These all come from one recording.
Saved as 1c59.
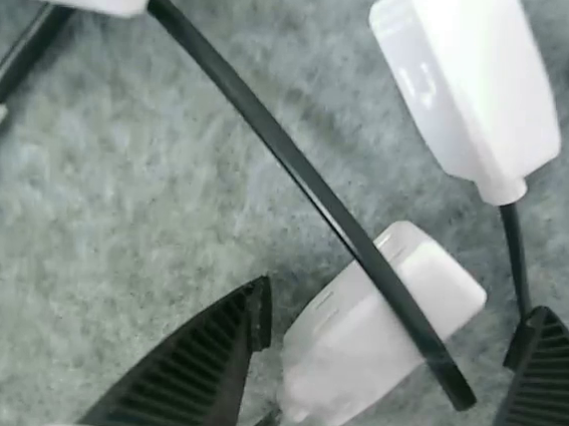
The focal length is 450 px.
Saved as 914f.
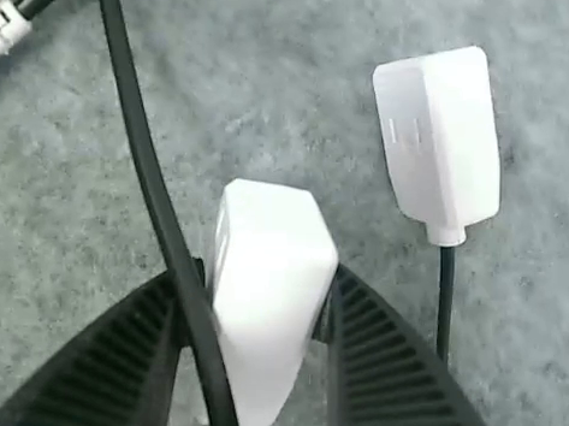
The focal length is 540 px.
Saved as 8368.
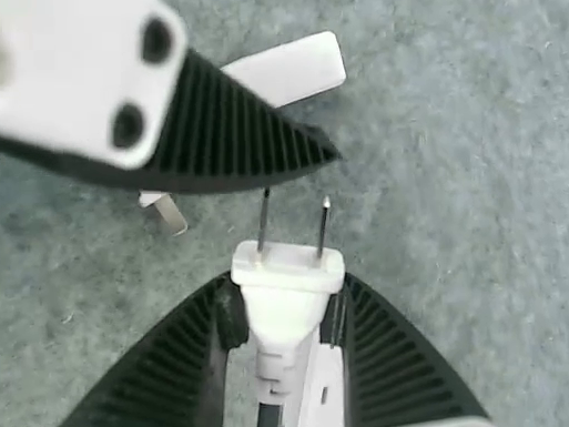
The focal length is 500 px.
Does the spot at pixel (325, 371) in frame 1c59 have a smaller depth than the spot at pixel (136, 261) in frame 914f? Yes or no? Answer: yes
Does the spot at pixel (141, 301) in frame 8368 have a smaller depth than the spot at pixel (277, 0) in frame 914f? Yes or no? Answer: no
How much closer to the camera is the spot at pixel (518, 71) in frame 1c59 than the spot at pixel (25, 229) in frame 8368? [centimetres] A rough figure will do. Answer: 10 cm
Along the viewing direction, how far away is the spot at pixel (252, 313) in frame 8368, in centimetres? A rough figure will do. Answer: 12 cm
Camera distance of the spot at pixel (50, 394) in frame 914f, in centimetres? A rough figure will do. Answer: 8 cm
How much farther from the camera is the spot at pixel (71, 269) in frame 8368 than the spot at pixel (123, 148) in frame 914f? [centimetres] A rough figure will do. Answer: 5 cm
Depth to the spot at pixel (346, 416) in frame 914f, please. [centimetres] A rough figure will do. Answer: 9 cm
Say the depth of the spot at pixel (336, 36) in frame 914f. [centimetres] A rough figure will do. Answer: 17 cm
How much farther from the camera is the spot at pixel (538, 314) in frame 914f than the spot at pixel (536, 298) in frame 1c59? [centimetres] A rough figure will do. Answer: 7 cm
